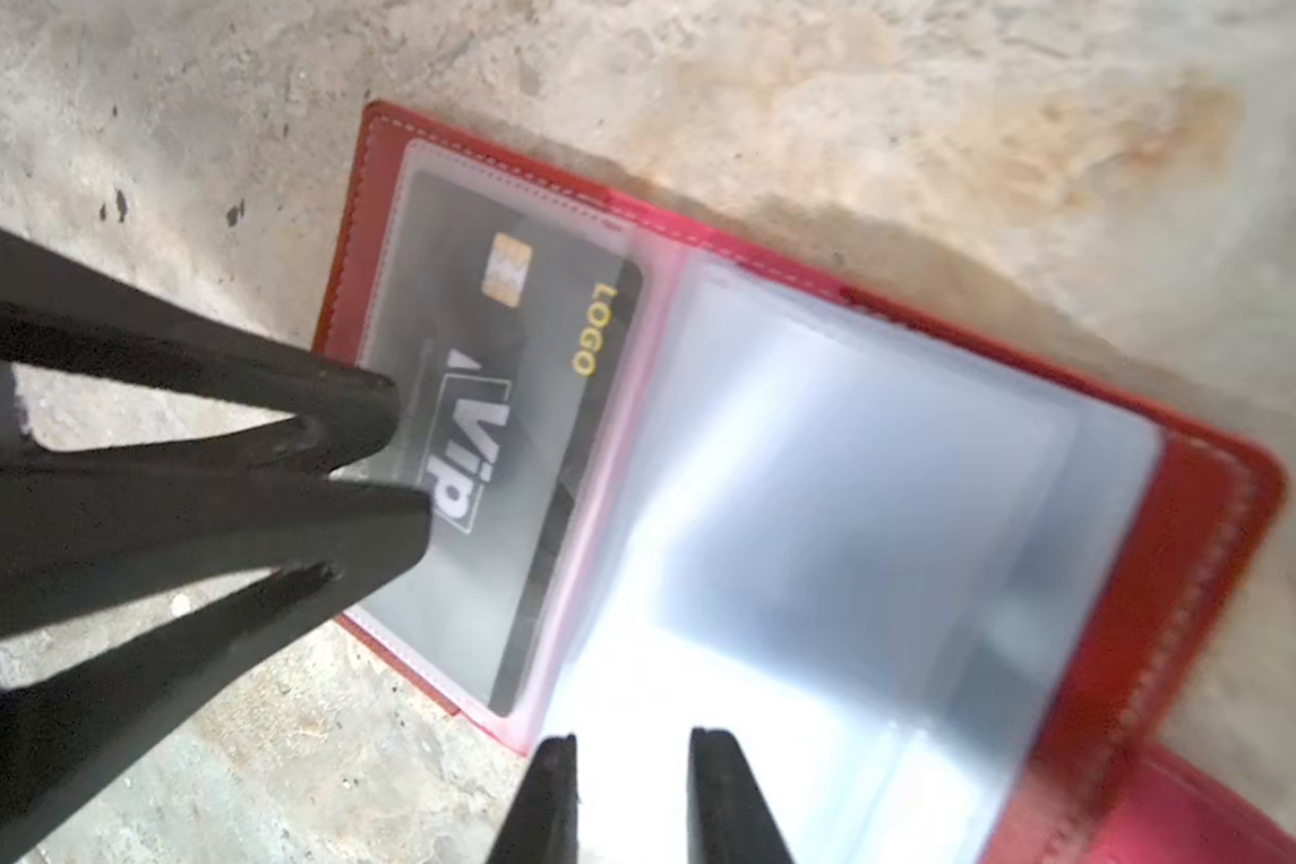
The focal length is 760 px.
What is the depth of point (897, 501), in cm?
11.6
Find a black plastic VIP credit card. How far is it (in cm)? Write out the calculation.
Pixel: (507, 302)
Endpoints: (400, 639), (530, 214)
Apparent size = √((530 - 400)² + (639 - 214)²) = 444 px
Physical size ≈ 9.3 cm
Distance = focal length × physical size / apparent size = 760 × 9.3 / 444 = 15.9 cm
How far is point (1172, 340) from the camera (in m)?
0.101
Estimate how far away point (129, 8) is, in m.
0.197
